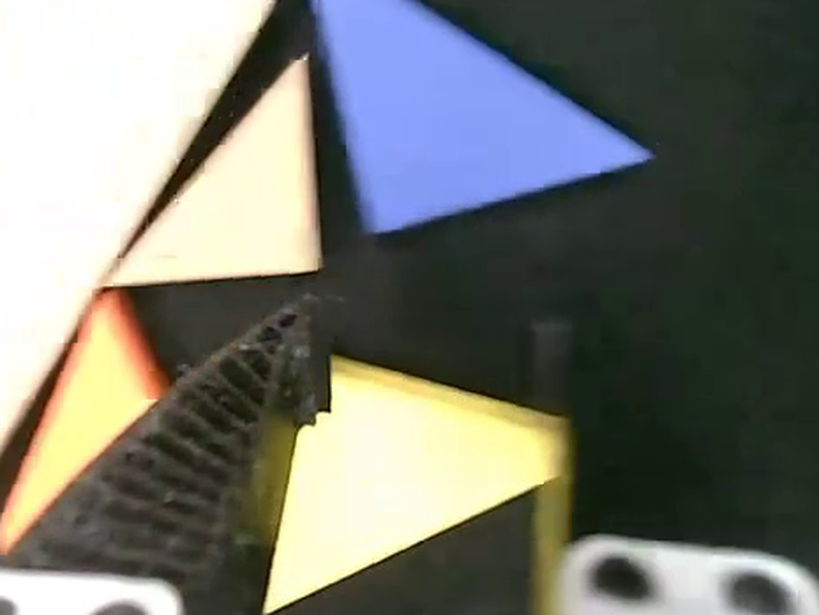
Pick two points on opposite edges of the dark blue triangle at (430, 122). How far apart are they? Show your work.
Actual size ≈ 3.9 cm
Endpoints: (362, 229), (481, 43)
Apparent size = √((481 - 362)² + (229 - 43)²) = 221 px
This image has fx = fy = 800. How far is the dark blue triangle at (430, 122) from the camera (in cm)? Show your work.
Depth = focal length × actual size / apparent size = 800 × 3.9 / 221 = 14.1 cm
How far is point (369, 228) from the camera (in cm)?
14.4
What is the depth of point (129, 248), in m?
0.133
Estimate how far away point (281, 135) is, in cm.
13.1
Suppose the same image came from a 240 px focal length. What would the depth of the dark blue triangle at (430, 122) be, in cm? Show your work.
Depth = focal length × actual size / apparent size = 240 × 3.9 / 221 = 4.2 cm
